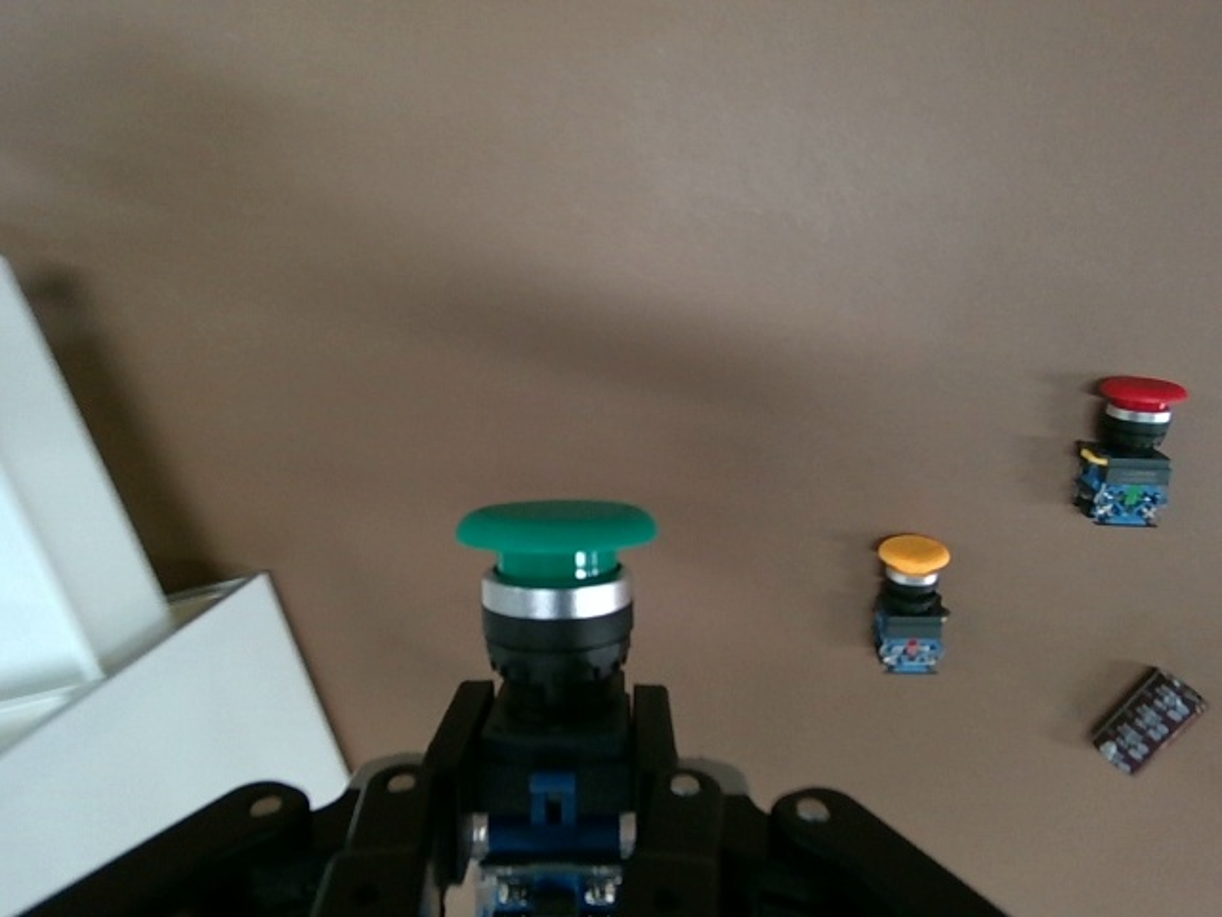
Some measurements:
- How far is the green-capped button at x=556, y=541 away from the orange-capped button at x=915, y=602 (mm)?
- 340mm.
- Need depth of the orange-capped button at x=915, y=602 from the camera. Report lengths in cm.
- 43.4cm.
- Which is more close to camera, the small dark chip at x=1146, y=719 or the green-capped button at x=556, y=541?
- The green-capped button.
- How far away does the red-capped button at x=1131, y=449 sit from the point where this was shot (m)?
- 0.397m.
